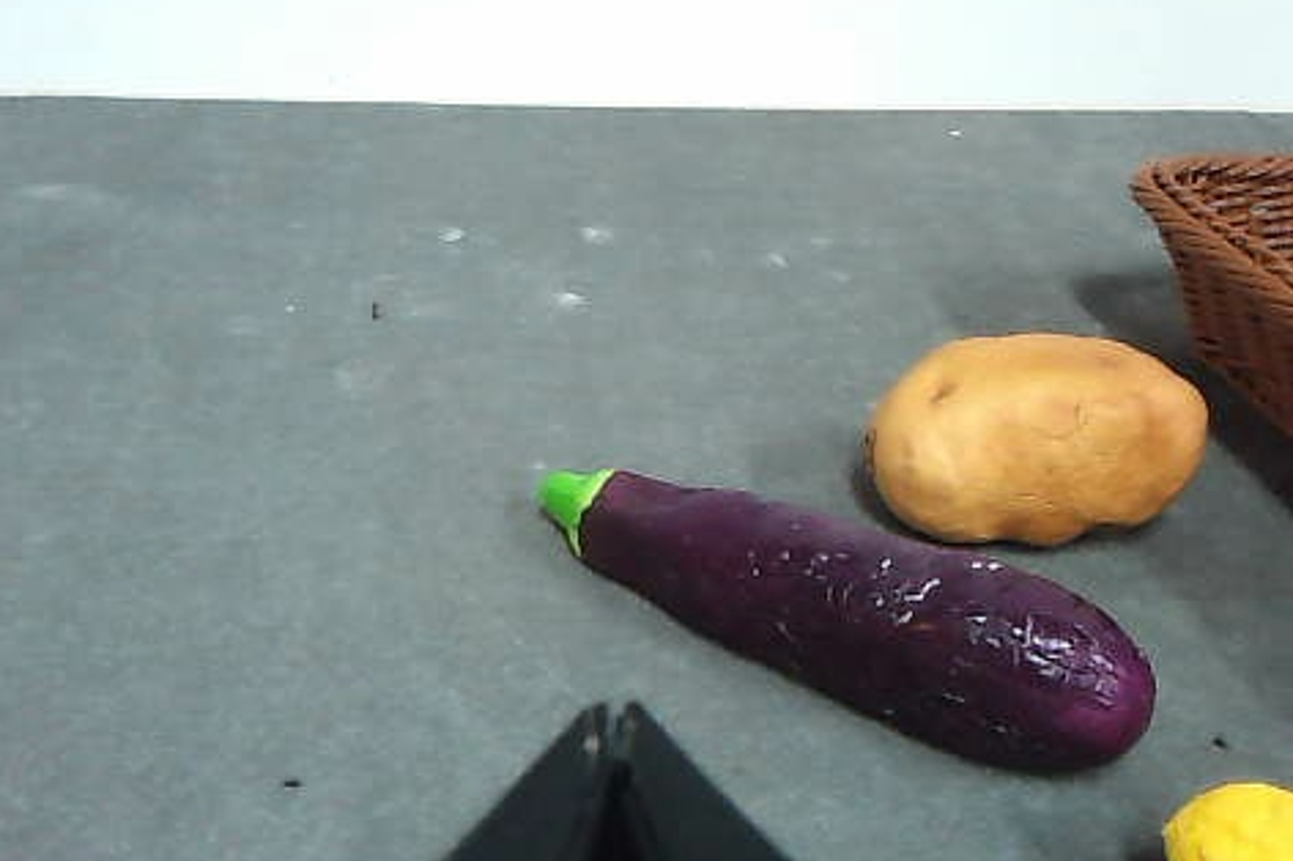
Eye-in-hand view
Can I get the width of the potato?
6 centimeters
Width across the eggplant, please.
4 centimeters
Work out how long the eggplant is.
17 centimeters
Would you say the eggplant or the potato is farther from the camera?
The potato
Quick question, how long is the potato?
9 centimeters
